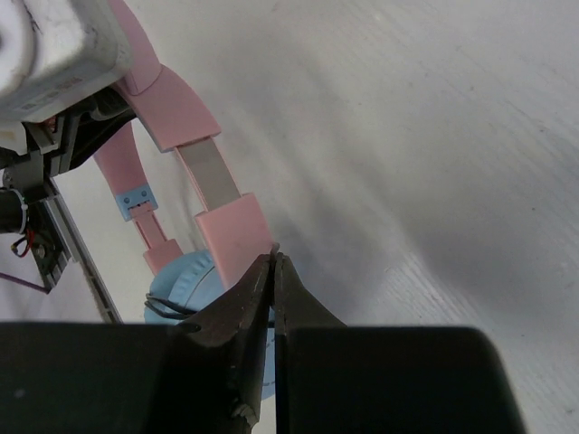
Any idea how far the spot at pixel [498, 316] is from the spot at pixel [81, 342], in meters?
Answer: Straight line: 0.201 m.
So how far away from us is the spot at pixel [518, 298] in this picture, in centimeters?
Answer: It's 17.6 cm away.
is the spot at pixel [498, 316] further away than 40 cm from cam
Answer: no
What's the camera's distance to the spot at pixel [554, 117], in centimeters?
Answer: 16.2 cm or so.
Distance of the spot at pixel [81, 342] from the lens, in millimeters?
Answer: It's roughly 31 mm from the lens.
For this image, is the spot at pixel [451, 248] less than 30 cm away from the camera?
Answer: yes
